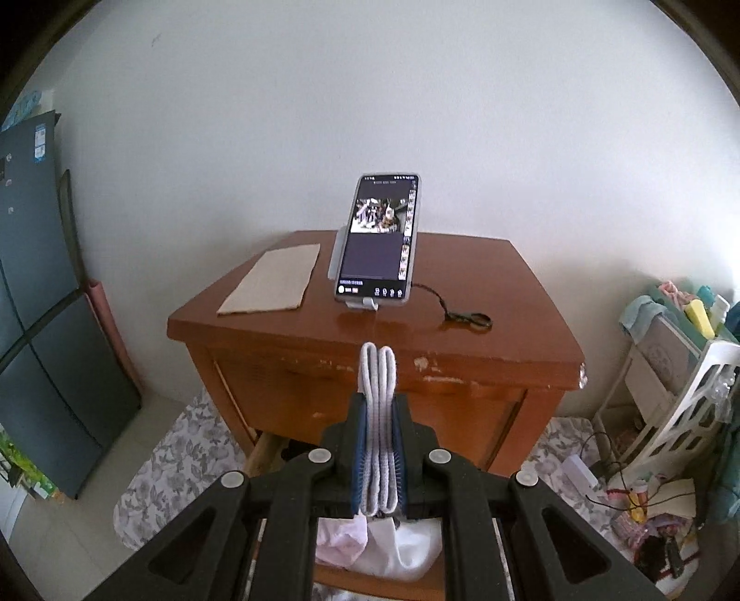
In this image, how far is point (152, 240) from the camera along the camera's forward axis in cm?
73.2

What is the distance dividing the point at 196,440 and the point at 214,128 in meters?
0.874

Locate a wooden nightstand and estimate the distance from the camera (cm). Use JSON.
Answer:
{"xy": [370, 319], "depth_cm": 27.9}

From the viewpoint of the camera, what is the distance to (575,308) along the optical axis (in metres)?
0.559

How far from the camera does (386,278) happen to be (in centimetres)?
28.1

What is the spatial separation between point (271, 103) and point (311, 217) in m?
0.301

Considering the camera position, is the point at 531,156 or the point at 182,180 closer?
the point at 531,156

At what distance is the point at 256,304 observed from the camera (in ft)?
1.024

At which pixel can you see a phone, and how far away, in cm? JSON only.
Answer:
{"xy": [377, 240], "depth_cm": 29.3}

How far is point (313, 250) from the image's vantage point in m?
0.470

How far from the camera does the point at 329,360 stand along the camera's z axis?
0.252 meters

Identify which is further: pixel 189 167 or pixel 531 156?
pixel 189 167

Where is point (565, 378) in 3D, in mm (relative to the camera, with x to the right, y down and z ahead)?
(169, 48, 208)

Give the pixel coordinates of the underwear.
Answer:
(379, 416)

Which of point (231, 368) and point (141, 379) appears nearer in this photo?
point (231, 368)

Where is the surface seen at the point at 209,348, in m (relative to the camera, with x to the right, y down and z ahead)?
(-0.220, 0.031, 0.332)

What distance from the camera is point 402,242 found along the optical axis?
0.285 metres

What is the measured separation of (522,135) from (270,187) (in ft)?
1.841

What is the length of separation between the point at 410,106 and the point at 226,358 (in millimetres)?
549

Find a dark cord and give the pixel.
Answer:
(466, 318)

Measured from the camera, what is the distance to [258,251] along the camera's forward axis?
26.44 inches
